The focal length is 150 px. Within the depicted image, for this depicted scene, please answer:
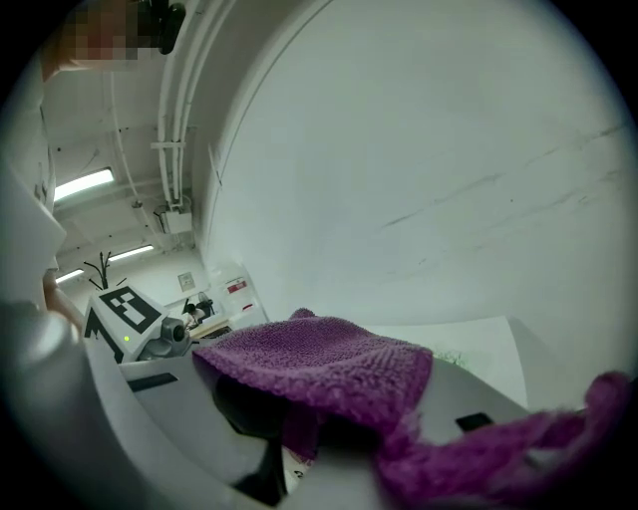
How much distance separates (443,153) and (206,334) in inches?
98.07

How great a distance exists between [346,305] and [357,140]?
1.911ft

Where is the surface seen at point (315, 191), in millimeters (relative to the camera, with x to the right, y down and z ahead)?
(-12, -244, 555)

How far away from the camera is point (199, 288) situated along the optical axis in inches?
155.96

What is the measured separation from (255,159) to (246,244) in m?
0.63

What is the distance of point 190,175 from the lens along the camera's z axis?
6.961ft

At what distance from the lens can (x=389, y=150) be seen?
34.5 centimetres

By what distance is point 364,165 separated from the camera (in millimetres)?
405

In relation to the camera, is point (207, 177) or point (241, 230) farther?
point (207, 177)

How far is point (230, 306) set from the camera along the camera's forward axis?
1174 mm

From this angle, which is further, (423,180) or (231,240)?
(231,240)

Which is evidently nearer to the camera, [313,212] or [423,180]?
[423,180]

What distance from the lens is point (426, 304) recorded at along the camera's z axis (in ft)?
1.20

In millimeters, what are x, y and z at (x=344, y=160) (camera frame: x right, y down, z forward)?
(84, -307, 442)

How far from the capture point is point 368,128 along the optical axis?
35.8 cm

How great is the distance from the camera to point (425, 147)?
28.3cm

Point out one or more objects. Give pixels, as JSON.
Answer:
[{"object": "cloth", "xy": [330, 364]}]

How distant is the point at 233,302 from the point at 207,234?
182.2cm
